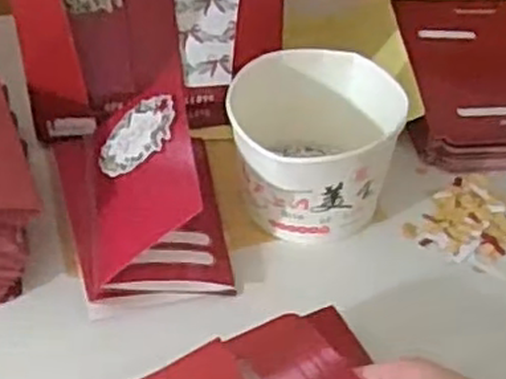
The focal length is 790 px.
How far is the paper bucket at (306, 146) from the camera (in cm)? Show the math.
Edge pixels: (313, 48), (313, 243)
Physical size ≈ 14.4 cm
Apparent size = 243 - 48 = 195 px
Distance = focal length · physical size / apparent size = 790 · 14.4 / 195 = 58.3 cm
